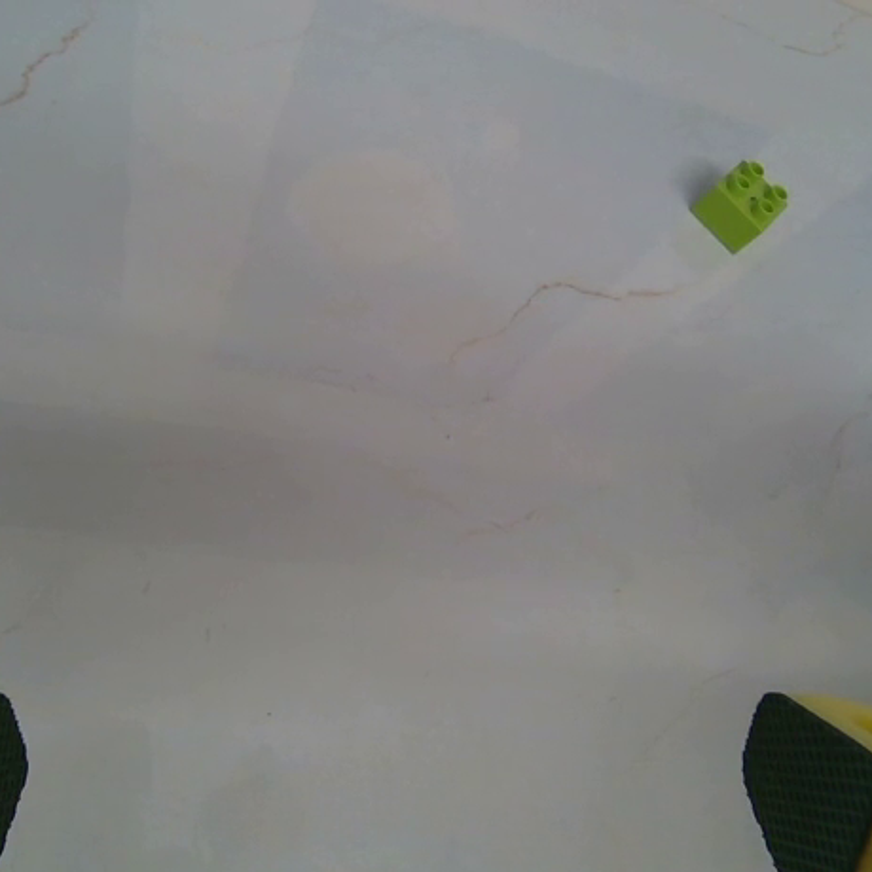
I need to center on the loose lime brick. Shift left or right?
right
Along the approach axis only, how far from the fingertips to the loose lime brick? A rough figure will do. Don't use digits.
two hundred ninety-eight millimetres
